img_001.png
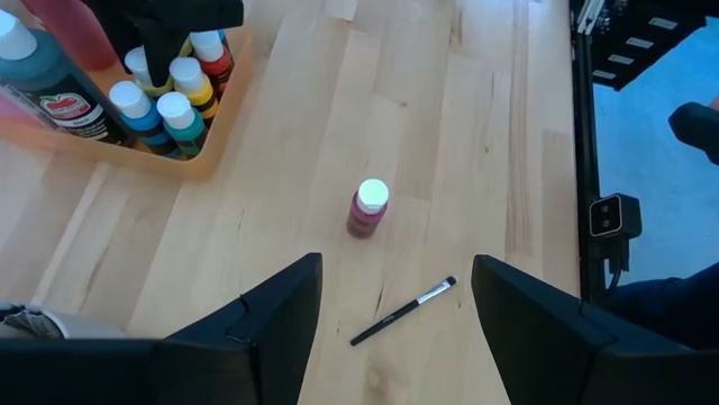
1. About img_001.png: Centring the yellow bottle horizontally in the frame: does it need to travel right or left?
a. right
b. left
a.
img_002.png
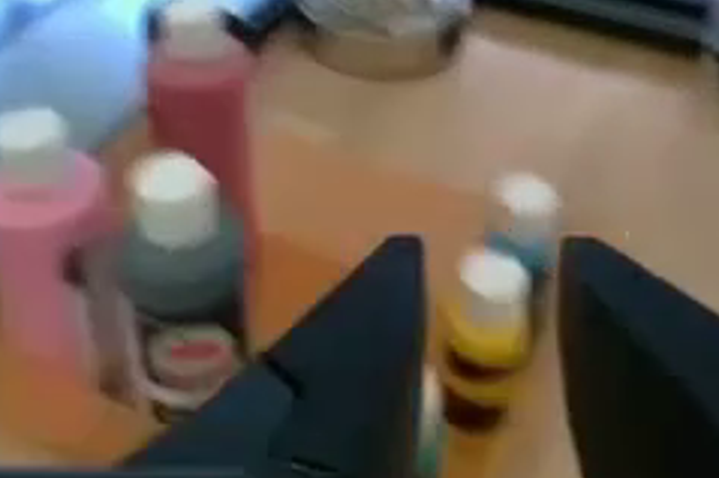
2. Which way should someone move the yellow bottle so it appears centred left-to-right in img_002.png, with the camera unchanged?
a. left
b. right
a.
